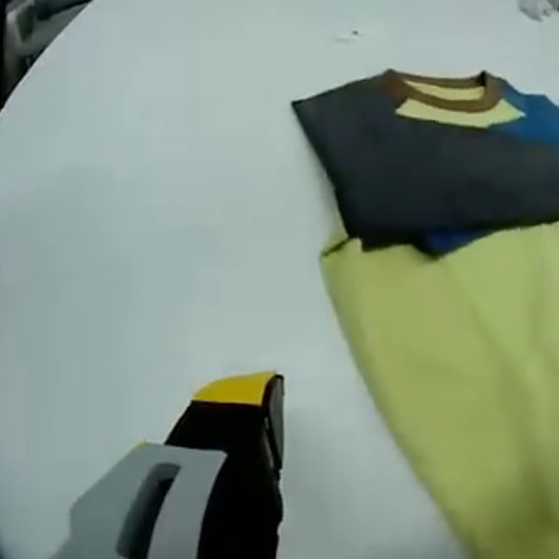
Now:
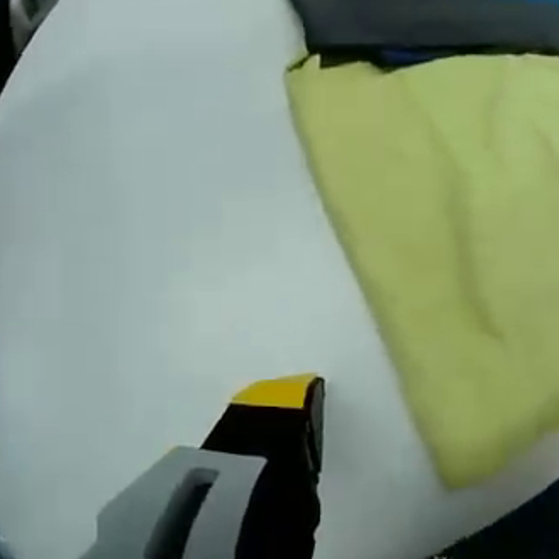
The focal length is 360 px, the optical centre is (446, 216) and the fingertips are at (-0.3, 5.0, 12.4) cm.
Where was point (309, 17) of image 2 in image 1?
[337, 173]
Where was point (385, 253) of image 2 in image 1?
[458, 476]
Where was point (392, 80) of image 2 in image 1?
[439, 270]
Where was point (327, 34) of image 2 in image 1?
[364, 206]
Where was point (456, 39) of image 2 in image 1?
[494, 213]
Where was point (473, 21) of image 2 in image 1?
[504, 182]
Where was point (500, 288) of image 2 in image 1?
[558, 481]
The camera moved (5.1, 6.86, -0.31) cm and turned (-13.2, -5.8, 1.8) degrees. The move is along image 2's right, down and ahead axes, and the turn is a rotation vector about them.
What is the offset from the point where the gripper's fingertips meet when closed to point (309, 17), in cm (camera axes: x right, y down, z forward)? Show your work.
Match in image 1: (337, 173)
Lens distortion: too large to triangulate
Estimated depth: about 21.9 cm
Right of the camera: about -10.0 cm
Down from the camera: about -14.5 cm
From the fingertips = (right, down, depth) - fingertips = (-10.0, -14.5, 21.9) - (-0.3, 5.0, 12.4) = (-9.7, -19.5, 9.5) cm
Would the fingertips close on that exact spot? no
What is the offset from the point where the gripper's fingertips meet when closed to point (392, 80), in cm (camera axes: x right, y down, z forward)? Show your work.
Match in image 1: (439, 270)
Lens distortion: too large to triangulate
Estimated depth: about 21.0 cm
Right of the camera: about -3.4 cm
Down from the camera: about -8.4 cm
From the fingertips = (right, down, depth) - fingertips = (-3.4, -8.4, 21.0) - (-0.3, 5.0, 12.4) = (-3.1, -13.4, 8.6) cm
Would the fingertips close on that exact spot? no
